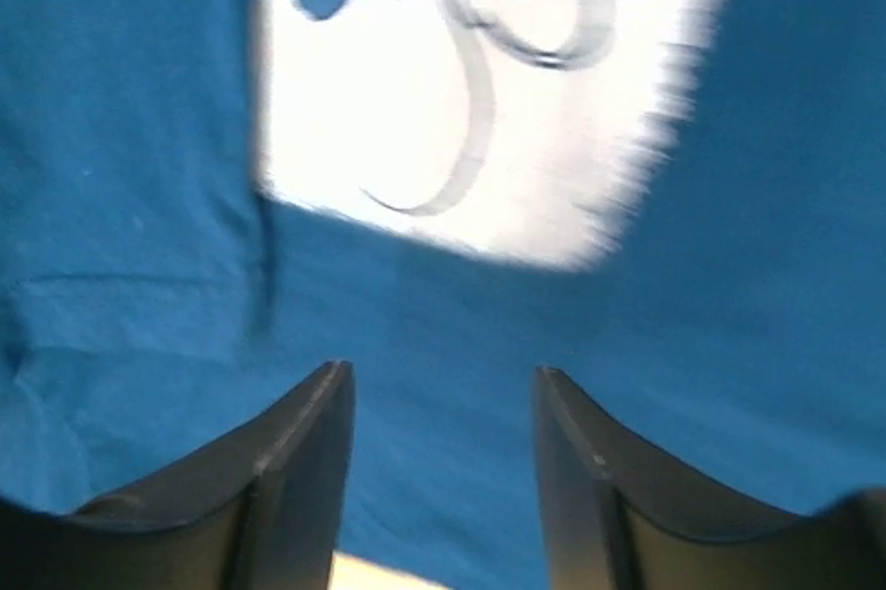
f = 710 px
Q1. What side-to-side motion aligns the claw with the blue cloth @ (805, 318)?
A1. Roughly 8.7 cm to the right for the blue cloth @ (805, 318).

